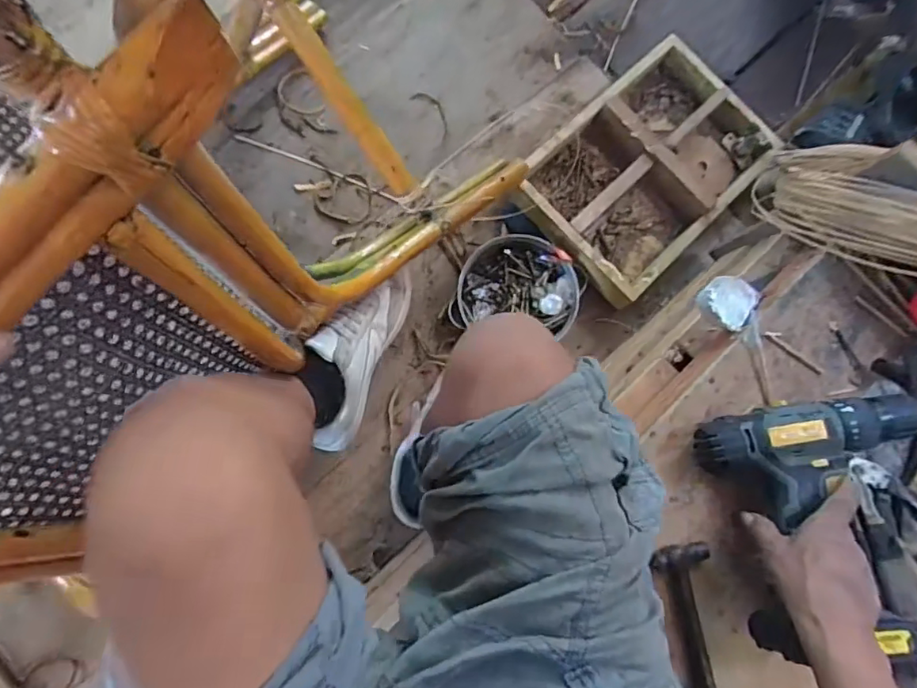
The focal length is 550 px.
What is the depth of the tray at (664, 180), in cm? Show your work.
Endpoints: (560, 246), (723, 82)
Actual size ≈ 35.3 cm
Size in the image = sqrt((723 - 560)^2 + (246 - 82)^2) = 231 px
Distance = focal length * actual size / size in the image = 550 * 35.3 / 231 = 84.0 cm
